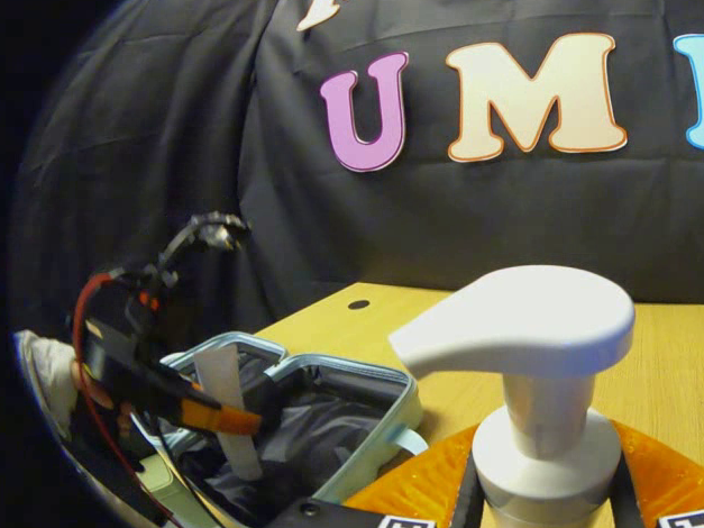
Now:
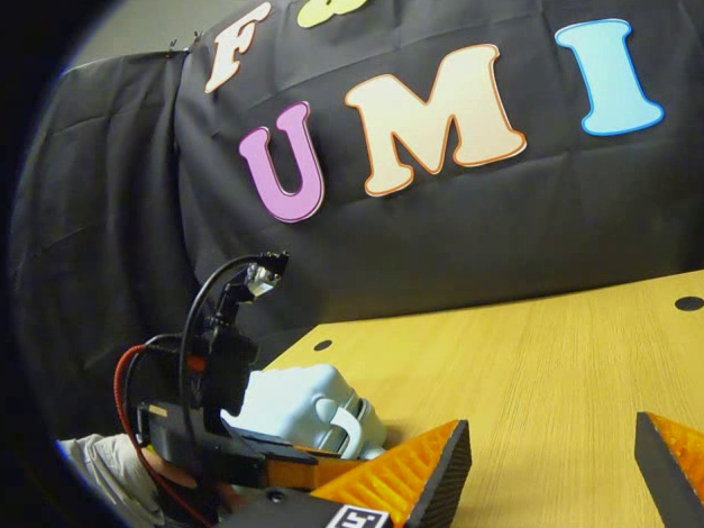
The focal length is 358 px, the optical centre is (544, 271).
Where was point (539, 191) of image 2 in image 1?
[630, 191]
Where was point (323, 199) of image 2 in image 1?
[400, 154]
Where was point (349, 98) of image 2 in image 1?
[451, 58]
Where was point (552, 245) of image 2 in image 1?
[630, 249]
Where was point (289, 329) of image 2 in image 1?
[324, 281]
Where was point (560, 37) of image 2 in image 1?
[679, 43]
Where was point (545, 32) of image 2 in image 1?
[663, 34]
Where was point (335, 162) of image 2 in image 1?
[422, 119]
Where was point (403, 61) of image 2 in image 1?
[514, 33]
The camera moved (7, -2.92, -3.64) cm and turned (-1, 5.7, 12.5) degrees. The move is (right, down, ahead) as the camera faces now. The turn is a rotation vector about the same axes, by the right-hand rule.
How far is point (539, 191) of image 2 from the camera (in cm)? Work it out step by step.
Same point in image 1: (630, 191)
Lens distortion: too large to triangulate
Depth by eye ≈ 73.2 cm
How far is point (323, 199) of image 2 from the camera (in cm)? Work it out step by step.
Same point in image 1: (400, 154)
Lens distortion: too large to triangulate
Depth by eye ≈ 72.2 cm
